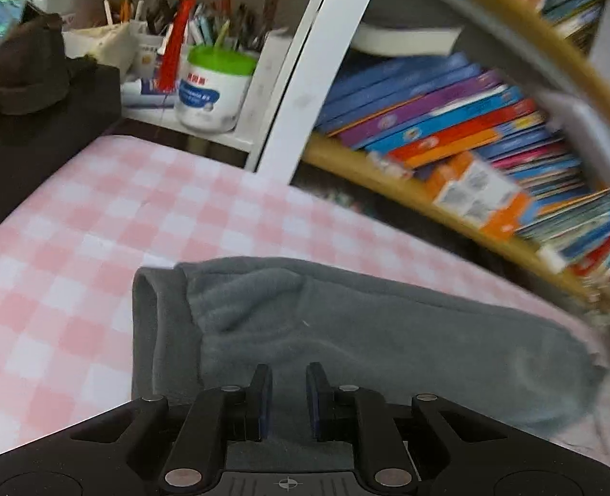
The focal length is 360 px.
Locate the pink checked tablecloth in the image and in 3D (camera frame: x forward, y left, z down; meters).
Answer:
(49, 253), at (0.208, 0.179, -0.001)

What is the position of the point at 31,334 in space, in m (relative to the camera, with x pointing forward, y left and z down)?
(0.161, 0.159, 0.046)

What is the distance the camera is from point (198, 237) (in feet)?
0.922

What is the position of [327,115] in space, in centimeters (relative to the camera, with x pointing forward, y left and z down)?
(43.5, -2.9, -16.8)

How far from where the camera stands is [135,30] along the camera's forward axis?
1.348 feet

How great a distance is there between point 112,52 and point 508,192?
1.781ft

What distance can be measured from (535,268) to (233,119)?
1.622ft

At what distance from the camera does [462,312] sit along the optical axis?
1.034 ft

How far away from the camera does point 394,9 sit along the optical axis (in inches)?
18.84

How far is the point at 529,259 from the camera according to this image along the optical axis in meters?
0.482

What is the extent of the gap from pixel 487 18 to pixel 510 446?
51.3 centimetres

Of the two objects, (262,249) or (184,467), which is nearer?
(184,467)

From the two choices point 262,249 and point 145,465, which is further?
point 262,249

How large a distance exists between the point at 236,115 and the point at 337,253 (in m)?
0.223

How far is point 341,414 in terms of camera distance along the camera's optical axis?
0.302 feet

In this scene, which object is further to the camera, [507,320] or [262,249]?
[507,320]

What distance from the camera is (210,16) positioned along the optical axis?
42.0 centimetres

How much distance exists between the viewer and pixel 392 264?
1.193 ft
